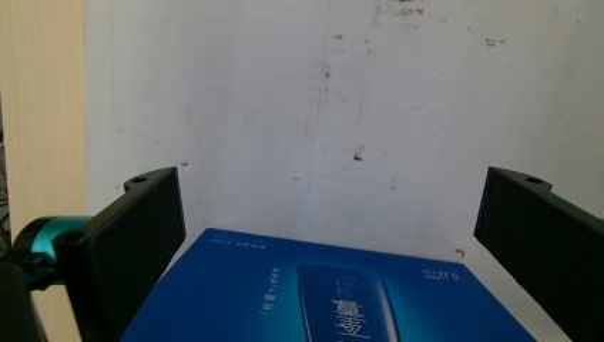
true distance the surface at (89, 20) to the surface at (188, 211): 18 centimeters
depth of the surface at (492, 91): 26 centimeters
the surface at (188, 211) distance from lens: 29 centimeters
the surface at (425, 268) camera distance: 27 centimeters
